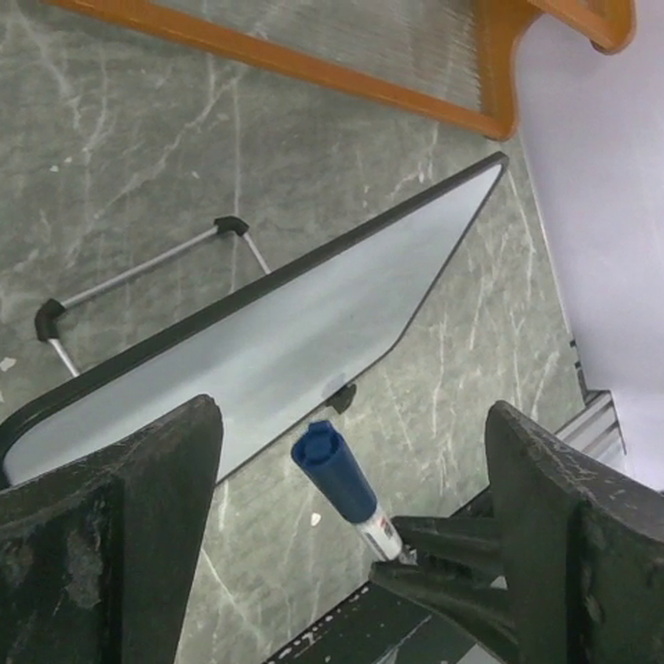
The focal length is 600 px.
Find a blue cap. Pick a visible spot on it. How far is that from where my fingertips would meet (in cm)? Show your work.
Where the fingertips would meet: pixel (351, 406), depth: about 14.9 cm
Blue cap: pixel (323, 455), depth: about 15.0 cm
Ahead = object depth - fingertip depth = 15.0 - 14.9 = 0.1 cm
Right of the fingertips: about -0.7 cm
Down from the fingertips: about 1.3 cm
Total distance = sqrt(ahead^2 + right^2 + down^2) = sqrt(0.1^2 + (-0.7)^2 + 1.3^2) = 1.5 cm
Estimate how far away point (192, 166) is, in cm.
42.4
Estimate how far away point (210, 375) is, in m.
0.249
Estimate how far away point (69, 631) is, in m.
0.075
